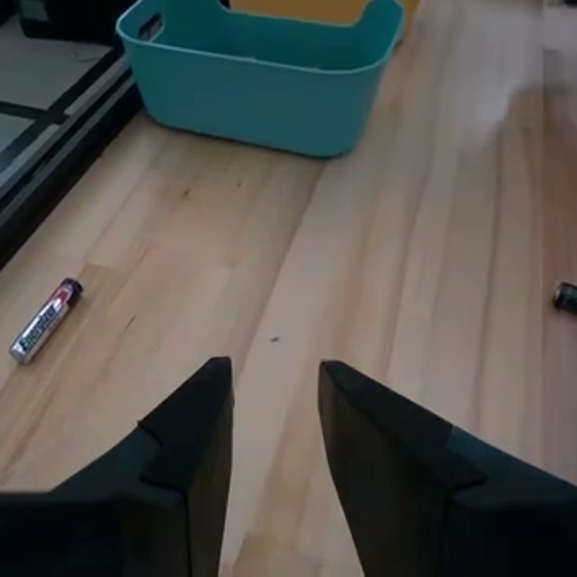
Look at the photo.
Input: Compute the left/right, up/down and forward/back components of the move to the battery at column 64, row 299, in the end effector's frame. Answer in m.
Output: left: 0.083 / down: 0.030 / forward: 0.126
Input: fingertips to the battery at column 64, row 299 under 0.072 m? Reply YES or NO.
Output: NO.
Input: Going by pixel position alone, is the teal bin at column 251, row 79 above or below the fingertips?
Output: Above.
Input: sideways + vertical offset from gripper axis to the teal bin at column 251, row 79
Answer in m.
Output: right: 0.003 / up: 0.065
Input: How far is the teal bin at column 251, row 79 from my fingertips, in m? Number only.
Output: 0.209
